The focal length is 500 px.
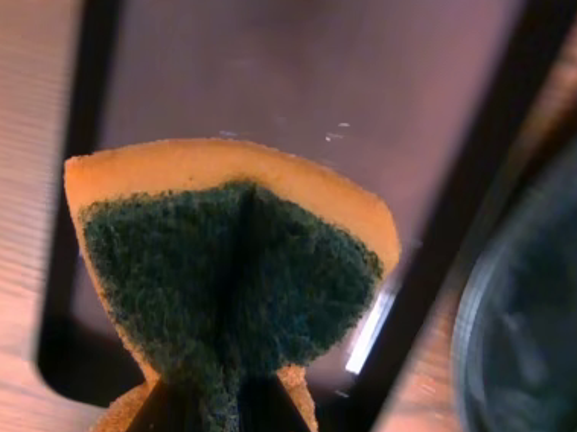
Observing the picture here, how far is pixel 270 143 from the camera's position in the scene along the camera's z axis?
0.246 meters

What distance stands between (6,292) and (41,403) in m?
0.086

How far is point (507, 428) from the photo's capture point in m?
0.326

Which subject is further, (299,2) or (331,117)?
(331,117)

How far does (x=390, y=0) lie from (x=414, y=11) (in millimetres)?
12

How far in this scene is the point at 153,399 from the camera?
69 millimetres

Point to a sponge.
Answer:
(232, 265)

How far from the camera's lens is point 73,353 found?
0.278 metres

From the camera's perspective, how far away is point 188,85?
0.232 m

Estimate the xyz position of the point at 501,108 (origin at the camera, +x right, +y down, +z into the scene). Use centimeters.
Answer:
(9.3, -4.8, 23.2)

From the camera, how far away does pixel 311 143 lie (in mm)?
248

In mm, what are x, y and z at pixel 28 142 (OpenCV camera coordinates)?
(-135, -38, 240)

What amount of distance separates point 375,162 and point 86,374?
0.201 metres

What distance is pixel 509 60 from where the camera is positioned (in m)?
0.233

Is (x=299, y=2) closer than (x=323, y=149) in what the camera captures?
Yes

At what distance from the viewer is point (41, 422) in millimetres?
317

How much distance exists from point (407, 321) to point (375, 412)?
5.7 centimetres

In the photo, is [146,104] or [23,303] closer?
[146,104]
